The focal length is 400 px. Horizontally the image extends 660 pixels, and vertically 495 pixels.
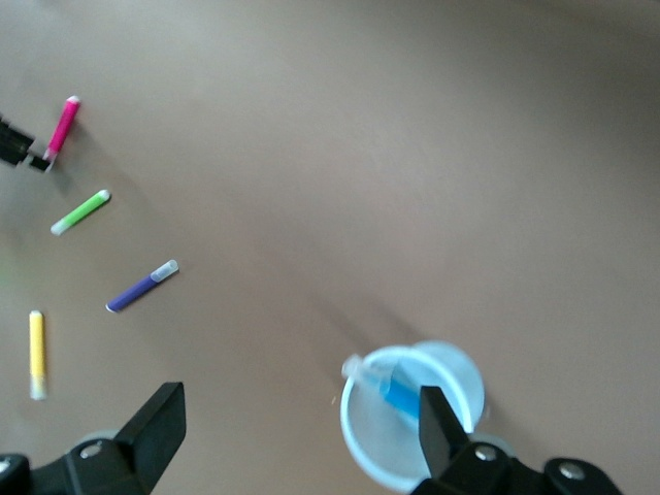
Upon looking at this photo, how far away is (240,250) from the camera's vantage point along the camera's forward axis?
46.2 cm

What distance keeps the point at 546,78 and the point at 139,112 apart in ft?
1.745

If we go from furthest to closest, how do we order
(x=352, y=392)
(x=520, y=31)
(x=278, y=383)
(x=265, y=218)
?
(x=265, y=218)
(x=278, y=383)
(x=520, y=31)
(x=352, y=392)

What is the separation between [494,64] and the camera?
0.357m

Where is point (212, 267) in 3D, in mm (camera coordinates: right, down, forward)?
(-143, 22, 478)

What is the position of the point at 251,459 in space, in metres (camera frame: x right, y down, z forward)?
(-0.086, 0.222, 0.418)

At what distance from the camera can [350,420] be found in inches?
10.99

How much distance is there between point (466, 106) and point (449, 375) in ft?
0.801

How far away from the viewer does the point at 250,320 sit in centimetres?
44.2

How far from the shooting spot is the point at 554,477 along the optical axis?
0.093 metres

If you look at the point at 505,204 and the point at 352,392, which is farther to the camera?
the point at 505,204

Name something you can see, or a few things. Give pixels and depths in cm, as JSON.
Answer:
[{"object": "blue cup", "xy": [387, 438], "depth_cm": 30.5}]

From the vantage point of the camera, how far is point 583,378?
0.295 m

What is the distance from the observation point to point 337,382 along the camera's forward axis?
385mm

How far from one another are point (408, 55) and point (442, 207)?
162 mm

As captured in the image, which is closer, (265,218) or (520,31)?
(520,31)

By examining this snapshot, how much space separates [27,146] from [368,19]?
576mm

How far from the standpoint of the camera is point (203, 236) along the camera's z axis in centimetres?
49.2
